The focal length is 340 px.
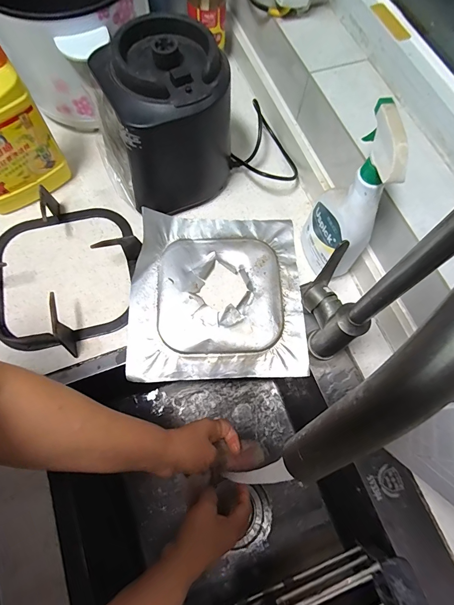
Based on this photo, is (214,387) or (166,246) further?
(214,387)

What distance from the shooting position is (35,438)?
0.31 metres

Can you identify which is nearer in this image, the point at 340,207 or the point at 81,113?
the point at 340,207

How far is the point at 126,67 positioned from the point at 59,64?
0.34 m

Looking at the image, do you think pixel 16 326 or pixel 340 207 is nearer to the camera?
pixel 340 207

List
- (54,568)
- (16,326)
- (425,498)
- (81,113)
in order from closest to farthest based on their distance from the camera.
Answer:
(54,568) < (425,498) < (16,326) < (81,113)

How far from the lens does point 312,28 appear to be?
0.56 meters

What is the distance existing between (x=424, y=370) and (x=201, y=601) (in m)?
0.66

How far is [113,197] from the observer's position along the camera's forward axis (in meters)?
0.58

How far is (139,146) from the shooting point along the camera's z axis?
0.42 meters

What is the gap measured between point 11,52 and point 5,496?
0.69 m

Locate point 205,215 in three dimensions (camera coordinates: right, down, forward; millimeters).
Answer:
(-37, -147, 567)

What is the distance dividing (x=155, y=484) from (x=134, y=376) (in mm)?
266

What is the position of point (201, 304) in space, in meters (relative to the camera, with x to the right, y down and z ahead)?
(-0.038, 0.003, 0.502)

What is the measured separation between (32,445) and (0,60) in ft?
1.49

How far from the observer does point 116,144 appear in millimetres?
492

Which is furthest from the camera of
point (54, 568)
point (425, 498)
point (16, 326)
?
point (16, 326)

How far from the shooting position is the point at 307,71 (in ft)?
1.68

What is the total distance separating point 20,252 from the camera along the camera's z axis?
0.54 meters

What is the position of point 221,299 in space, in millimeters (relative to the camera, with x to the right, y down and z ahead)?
(-8, -4, 521)

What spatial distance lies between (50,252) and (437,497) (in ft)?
2.18

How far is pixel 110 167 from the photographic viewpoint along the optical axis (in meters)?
0.54

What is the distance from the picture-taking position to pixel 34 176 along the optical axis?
0.53m
